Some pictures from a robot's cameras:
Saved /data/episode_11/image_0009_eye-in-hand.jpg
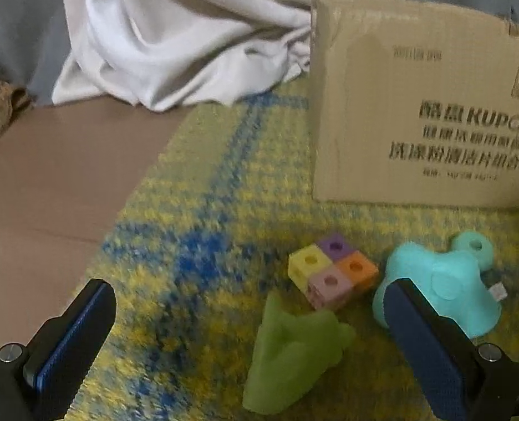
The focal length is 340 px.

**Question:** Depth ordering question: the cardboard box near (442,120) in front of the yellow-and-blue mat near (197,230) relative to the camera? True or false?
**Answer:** True

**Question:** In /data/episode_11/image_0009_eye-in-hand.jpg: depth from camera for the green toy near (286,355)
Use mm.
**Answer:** Roughly 130 mm

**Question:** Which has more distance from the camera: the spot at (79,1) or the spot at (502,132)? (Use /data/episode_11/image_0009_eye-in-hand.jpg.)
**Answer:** The spot at (79,1)

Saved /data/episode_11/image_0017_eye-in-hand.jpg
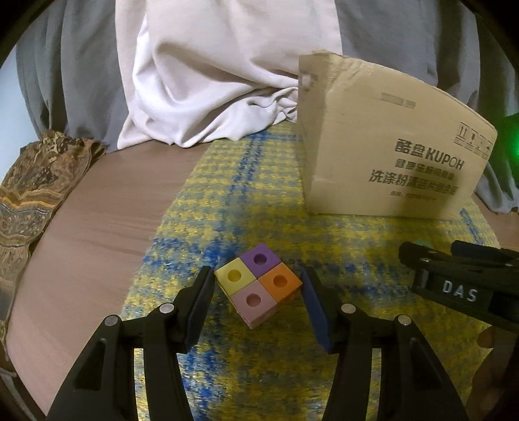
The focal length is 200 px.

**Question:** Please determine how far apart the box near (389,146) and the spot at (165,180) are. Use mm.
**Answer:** Roughly 278 mm

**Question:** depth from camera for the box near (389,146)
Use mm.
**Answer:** Roughly 131 mm

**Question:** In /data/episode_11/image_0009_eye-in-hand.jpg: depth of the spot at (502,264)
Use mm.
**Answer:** Roughly 212 mm

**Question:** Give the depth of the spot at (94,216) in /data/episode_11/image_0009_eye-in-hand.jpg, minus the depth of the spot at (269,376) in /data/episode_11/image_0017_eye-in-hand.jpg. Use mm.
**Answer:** 172 mm

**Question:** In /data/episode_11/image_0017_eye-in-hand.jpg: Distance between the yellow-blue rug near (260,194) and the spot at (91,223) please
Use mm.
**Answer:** Roughly 245 mm

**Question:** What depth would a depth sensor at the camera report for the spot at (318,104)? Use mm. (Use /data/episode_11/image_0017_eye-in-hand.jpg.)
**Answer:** Roughly 131 mm

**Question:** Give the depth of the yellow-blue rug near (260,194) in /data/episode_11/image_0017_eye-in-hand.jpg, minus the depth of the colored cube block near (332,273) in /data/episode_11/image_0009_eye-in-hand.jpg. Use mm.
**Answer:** 30 mm

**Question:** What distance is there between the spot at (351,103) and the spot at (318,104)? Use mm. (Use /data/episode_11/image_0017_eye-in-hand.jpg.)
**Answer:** Roughly 28 mm

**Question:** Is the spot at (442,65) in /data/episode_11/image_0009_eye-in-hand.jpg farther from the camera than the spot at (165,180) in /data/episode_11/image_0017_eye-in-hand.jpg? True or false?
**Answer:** False

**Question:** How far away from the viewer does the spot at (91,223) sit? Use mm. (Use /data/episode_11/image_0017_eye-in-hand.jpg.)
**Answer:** Roughly 215 mm

